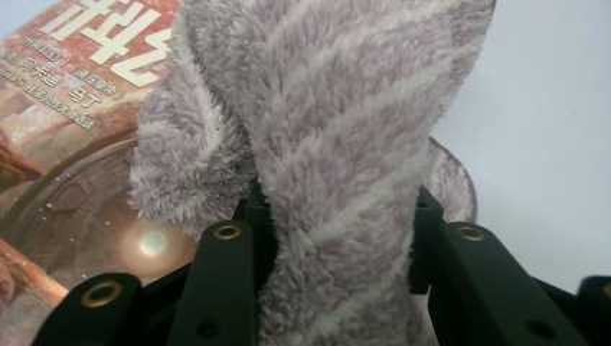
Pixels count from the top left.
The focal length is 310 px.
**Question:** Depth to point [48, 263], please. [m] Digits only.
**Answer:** 0.105

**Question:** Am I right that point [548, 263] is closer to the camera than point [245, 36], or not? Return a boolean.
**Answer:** False

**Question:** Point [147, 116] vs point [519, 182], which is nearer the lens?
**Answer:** point [147, 116]

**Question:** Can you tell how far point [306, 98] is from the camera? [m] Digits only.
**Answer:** 0.062

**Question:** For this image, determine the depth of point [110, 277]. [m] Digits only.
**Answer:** 0.059

